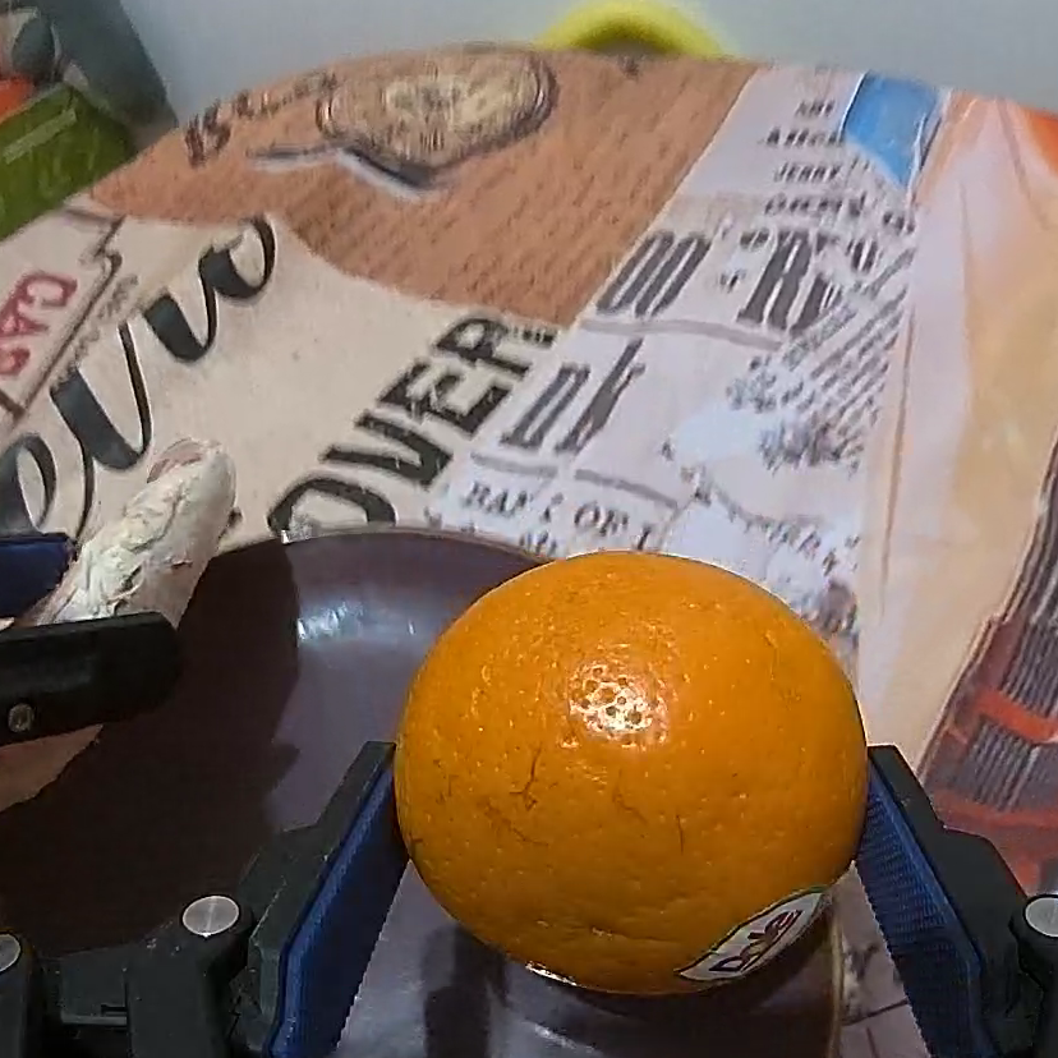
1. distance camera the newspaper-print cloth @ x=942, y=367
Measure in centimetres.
23.4 centimetres.
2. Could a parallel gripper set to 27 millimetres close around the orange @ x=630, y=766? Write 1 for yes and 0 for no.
0
